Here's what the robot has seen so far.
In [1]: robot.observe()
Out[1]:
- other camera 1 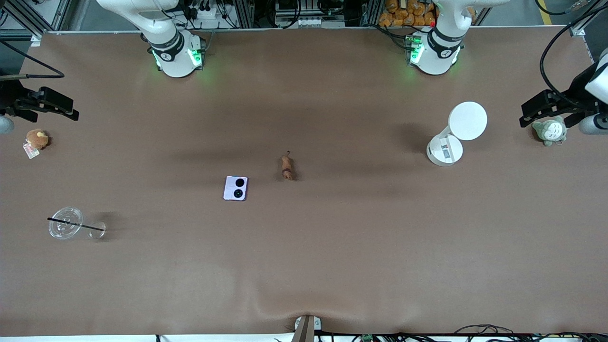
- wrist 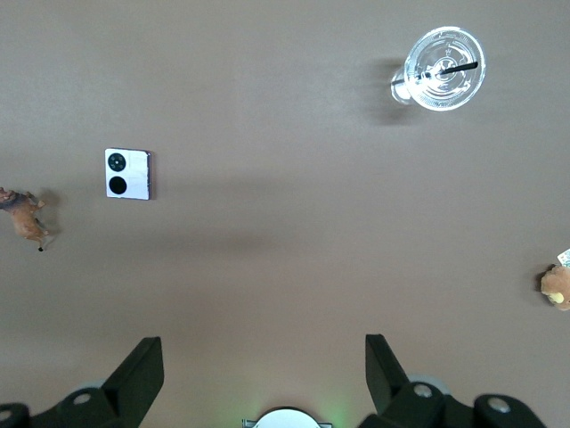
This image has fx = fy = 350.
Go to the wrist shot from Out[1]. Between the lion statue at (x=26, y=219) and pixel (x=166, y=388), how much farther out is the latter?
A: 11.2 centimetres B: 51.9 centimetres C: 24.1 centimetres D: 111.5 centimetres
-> A
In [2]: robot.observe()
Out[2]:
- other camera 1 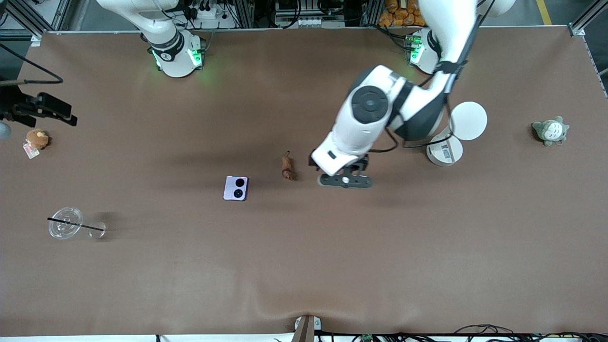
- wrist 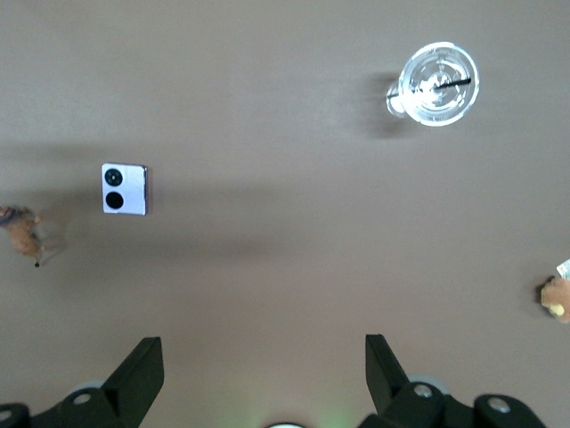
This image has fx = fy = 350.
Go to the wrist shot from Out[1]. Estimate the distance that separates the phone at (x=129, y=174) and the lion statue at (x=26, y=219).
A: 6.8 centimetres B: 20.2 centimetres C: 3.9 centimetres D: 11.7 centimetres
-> B
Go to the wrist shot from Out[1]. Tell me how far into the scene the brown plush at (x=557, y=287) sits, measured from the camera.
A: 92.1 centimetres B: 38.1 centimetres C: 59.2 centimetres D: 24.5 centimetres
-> C
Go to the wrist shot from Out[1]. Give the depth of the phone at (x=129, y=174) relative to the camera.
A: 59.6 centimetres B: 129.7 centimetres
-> A
